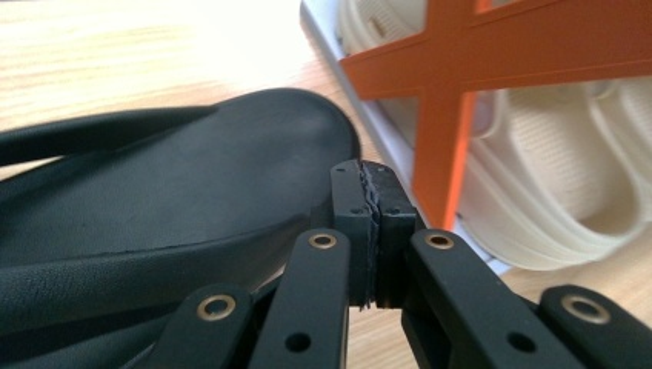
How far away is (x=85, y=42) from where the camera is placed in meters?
0.217

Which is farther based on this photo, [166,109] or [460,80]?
[166,109]

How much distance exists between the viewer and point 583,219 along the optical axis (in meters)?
0.183

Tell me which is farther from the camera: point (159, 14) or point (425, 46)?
point (159, 14)

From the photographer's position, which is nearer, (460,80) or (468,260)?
(468,260)

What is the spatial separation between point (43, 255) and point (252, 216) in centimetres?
9.4

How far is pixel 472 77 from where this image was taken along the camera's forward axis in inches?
5.70

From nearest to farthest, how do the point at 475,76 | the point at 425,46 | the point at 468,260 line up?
the point at 468,260
the point at 475,76
the point at 425,46

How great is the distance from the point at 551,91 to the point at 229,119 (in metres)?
0.191

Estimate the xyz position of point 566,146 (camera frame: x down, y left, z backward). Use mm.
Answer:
(-22, -141, -194)

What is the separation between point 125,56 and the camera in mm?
220

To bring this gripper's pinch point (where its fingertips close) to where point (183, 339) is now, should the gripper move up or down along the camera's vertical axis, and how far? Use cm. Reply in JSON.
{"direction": "down", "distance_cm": 2.2}

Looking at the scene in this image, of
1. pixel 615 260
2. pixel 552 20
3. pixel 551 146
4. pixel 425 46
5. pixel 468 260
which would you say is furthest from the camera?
pixel 615 260

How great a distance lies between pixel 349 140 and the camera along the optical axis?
196mm

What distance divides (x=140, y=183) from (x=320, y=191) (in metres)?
0.091

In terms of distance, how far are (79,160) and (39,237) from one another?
40mm

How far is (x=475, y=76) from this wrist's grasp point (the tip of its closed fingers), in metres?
0.079

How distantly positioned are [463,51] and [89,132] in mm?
178

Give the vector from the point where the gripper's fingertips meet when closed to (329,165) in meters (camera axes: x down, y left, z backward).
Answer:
(-0.013, 0.008, -0.074)

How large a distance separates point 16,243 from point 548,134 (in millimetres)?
280

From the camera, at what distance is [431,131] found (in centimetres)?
17.9

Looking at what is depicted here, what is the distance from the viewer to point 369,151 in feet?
0.758

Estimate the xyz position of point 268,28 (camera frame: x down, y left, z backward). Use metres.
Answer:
(-0.122, 0.045, -0.259)

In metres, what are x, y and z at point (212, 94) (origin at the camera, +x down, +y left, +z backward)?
(-0.060, 0.076, -0.222)

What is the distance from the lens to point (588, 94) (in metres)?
0.193

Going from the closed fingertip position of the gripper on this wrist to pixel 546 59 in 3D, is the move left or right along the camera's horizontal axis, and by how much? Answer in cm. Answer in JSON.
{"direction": "right", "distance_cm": 6.7}

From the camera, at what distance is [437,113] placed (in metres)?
0.170
